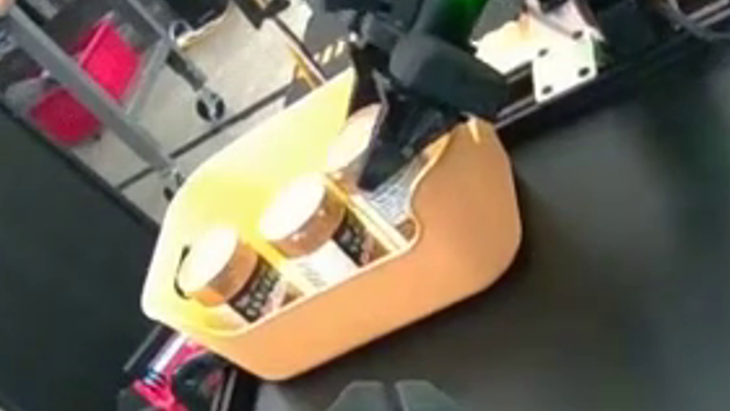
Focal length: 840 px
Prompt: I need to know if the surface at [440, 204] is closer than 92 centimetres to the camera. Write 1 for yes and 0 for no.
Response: 1

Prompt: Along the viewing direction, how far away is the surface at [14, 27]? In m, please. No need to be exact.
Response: around 3.14 metres

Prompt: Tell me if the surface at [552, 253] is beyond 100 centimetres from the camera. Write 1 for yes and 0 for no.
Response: 0

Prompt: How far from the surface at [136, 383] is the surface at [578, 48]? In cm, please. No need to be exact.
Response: around 131 centimetres

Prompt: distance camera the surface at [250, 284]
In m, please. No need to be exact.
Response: around 0.62 metres

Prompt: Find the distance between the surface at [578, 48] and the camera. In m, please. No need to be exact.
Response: around 0.69 metres

